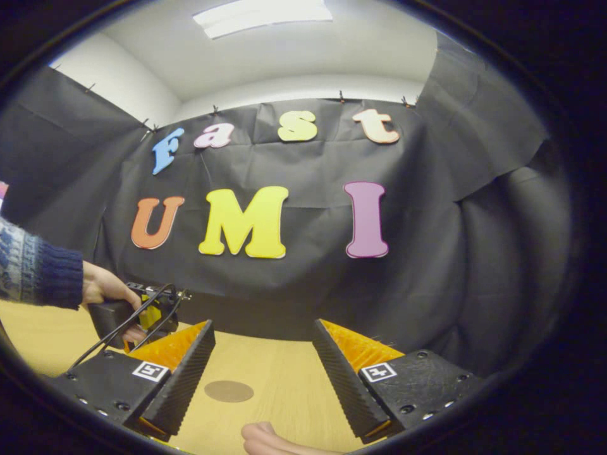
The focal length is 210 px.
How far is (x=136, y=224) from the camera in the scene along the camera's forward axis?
0.78 metres

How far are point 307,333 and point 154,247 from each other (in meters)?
0.79

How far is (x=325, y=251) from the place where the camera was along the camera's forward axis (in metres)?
0.69

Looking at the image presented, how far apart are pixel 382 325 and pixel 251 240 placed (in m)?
0.62

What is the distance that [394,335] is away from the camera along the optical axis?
0.61 metres

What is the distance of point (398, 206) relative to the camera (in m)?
0.69

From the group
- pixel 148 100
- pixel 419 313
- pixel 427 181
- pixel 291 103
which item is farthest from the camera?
pixel 148 100

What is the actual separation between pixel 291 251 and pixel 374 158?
54.9 cm

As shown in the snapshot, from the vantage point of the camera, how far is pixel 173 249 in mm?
735

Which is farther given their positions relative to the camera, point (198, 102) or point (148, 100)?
point (198, 102)

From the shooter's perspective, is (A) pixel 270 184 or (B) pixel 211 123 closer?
(A) pixel 270 184

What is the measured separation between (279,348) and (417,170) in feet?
3.06

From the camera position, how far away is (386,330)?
62.3cm

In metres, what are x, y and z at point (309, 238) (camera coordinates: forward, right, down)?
(0.712, 0.022, 0.044)

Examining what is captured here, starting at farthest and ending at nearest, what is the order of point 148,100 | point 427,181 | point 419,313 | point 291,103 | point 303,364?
point 148,100 → point 291,103 → point 427,181 → point 419,313 → point 303,364

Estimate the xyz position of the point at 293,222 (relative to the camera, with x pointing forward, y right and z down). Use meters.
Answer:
(0.739, -0.035, -0.022)

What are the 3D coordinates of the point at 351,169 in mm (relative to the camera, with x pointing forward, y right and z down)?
(778, 204, -265)

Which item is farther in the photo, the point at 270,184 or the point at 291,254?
the point at 270,184

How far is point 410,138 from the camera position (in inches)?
29.21

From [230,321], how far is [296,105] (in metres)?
1.26

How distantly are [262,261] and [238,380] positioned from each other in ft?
1.54

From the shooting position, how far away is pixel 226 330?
0.65 meters

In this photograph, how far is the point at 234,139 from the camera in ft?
3.03
